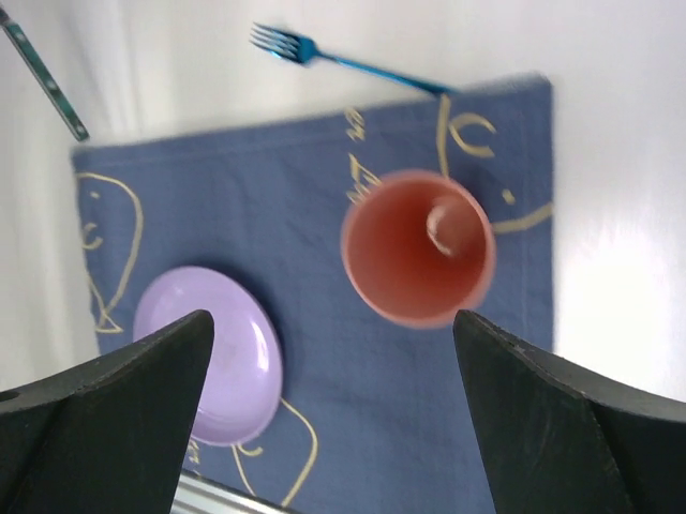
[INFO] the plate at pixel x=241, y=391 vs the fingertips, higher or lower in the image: lower
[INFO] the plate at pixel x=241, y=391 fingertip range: 35.3 centimetres
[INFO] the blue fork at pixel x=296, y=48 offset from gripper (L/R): 3.8 centimetres to the left
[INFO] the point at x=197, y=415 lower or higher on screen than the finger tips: lower
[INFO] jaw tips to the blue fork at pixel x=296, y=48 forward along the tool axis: 31.3 centimetres
